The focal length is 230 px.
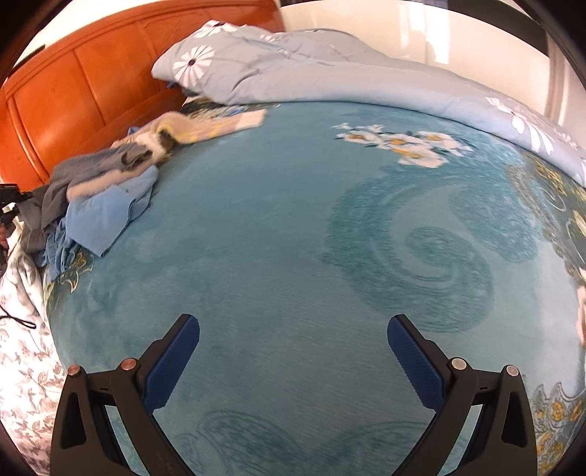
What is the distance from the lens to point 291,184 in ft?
0.786

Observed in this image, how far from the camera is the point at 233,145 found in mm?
332

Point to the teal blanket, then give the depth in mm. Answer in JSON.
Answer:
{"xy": [275, 238], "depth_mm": 193}

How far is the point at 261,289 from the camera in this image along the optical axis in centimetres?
16.4

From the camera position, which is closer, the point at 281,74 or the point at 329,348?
the point at 329,348

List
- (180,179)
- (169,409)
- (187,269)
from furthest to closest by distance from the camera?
(180,179) > (187,269) > (169,409)

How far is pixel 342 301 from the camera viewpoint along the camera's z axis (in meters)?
0.147

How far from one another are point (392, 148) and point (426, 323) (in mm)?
243

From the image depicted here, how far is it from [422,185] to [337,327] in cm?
18.0

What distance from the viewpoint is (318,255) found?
174mm

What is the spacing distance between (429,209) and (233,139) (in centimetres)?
32.9

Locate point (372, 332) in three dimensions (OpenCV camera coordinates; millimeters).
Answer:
(51, 52, 129)

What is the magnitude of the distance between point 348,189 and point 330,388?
0.601 feet

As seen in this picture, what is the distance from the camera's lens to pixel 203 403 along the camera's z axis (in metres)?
0.114

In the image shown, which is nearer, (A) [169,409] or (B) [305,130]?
(A) [169,409]

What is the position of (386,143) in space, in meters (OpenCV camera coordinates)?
(0.137, -0.155, 0.277)

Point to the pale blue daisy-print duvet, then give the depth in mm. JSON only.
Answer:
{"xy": [311, 73], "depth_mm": 462}

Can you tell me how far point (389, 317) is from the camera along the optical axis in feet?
0.437

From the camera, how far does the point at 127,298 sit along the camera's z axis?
0.582 ft
